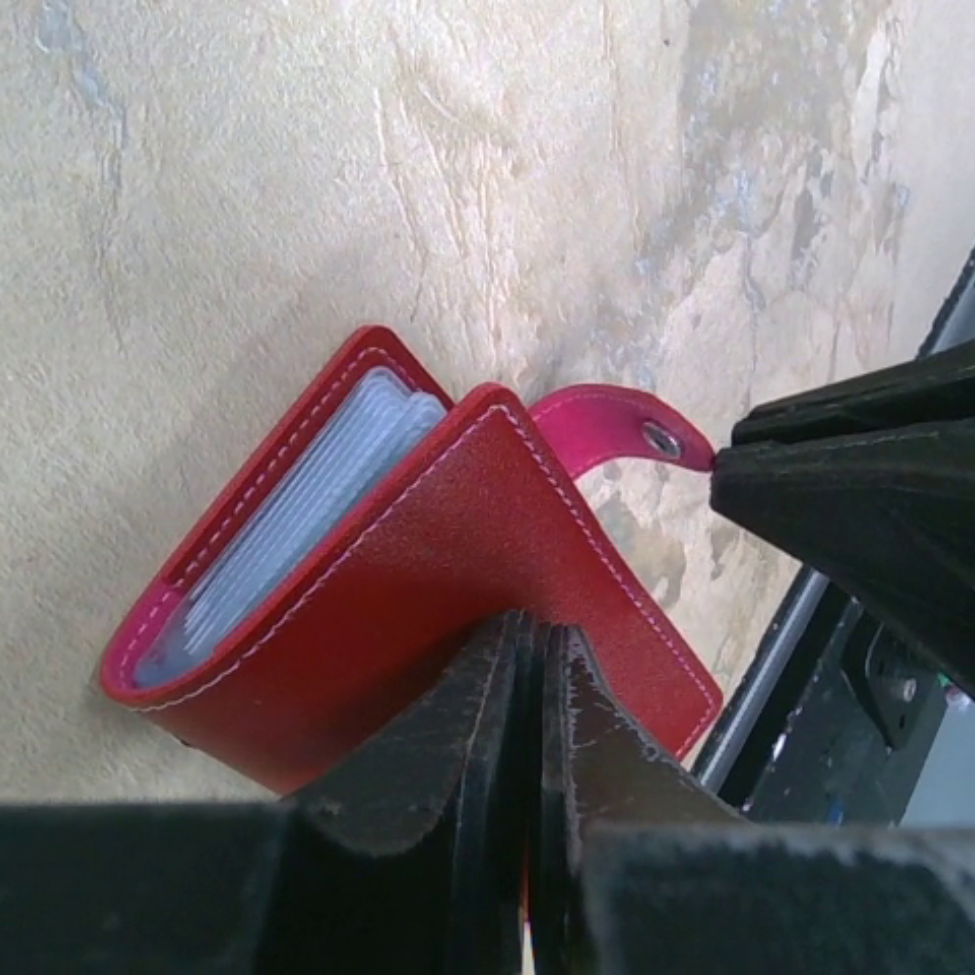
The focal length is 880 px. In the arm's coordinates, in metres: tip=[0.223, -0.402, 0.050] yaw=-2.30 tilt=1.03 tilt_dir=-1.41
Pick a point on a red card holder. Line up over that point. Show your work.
Red card holder: at (470, 539)
Spot straight below the gripper: (395, 596)
Offset right in the image ≈ -0.010 m (measured parallel to the ground, though from here the point appears right of the landing spot)
Offset up in the image ≈ 0.018 m
Image right, in the arm's axes = (cos(yaw), sin(yaw)) = (cos(-2.30), sin(-2.30)) = (-0.666, -0.746)
Image up, in the arm's axes = (-sin(yaw), cos(yaw)) = (0.746, -0.666)
Move = offset right × image right + offset up × image up = -0.010 × (-0.666, -0.746) + 0.018 × (0.746, -0.666) = (0.020, -0.005) m
Target = tip + move = (0.223, -0.402) + (0.020, -0.005) = (0.243, -0.407) m
Length of the move = √(0.020² + (-0.005)²) = 0.021 m
Already lined up (within 0.02 m)? 0.021 ≥ 0.02, so no
